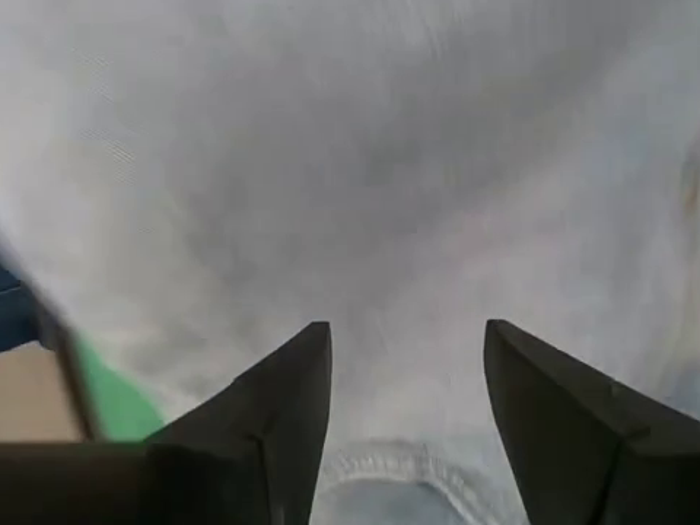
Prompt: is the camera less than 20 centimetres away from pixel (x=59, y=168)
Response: no

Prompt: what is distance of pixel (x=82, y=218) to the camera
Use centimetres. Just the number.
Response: 26.7

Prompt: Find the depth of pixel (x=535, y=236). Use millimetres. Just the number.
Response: 207

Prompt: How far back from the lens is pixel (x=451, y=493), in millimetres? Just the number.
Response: 232

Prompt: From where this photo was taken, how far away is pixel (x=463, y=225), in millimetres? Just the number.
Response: 215

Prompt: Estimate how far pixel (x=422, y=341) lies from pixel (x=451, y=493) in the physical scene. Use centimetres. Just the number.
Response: 7.9

